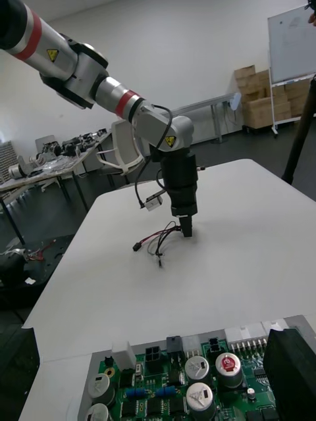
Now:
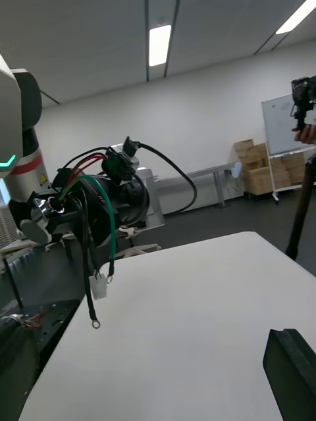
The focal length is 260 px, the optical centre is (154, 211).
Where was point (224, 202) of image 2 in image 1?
[222, 137]
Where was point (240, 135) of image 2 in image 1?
[241, 61]
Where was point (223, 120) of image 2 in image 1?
[223, 43]
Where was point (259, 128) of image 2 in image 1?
[262, 52]
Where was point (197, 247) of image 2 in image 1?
hidden
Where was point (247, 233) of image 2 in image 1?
[245, 160]
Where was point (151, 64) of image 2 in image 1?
out of view
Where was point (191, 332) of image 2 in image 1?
[185, 249]
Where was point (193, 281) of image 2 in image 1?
hidden
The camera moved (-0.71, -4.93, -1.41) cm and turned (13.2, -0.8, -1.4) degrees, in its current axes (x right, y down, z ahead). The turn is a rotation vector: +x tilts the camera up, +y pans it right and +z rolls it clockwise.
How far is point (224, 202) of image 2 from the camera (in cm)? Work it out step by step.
Match in image 1: (222, 137)
Lens distortion: small
Corrected for the turn = (222, 137) rotated by (-13.2, 0.8, 1.4) degrees = (224, 200)
Shift in y = 200 − 202 = -2 px, too small to triangulate
Depth by eye ≈ 542.9 cm
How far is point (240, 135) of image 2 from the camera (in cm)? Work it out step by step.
Match in image 1: (241, 61)
Lens distortion: small
Corrected for the turn = (241, 61) rotated by (-13.2, 0.8, 1.4) degrees = (239, 134)
Shift in x = 239 − 240 = -1 px, too small to triangulate
Depth by eye ≈ 502.0 cm
